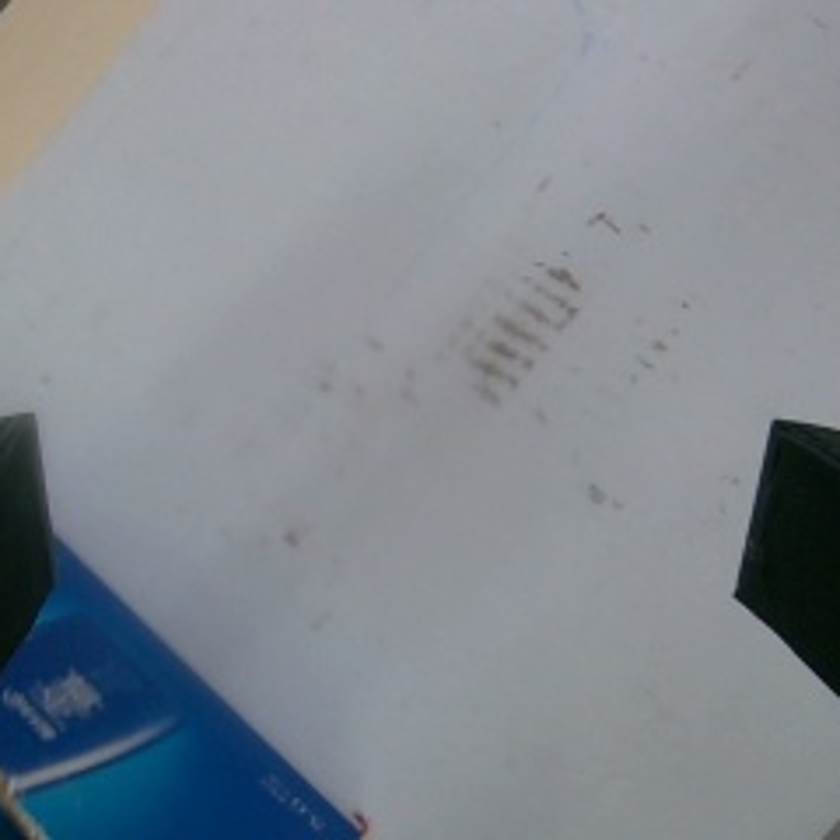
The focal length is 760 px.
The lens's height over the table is 365 millimetres.
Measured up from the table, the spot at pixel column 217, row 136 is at 0 millimetres.
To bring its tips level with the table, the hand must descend 251 millimetres.
